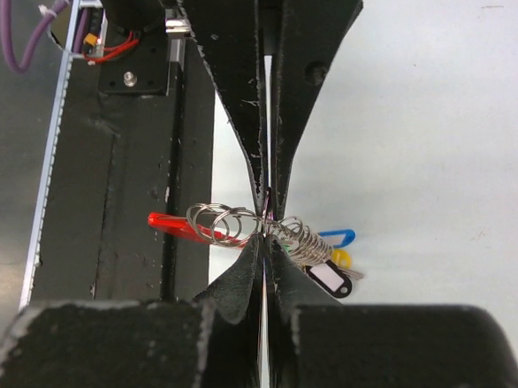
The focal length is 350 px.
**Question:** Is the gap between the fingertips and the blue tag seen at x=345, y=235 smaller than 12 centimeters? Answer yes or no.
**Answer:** No

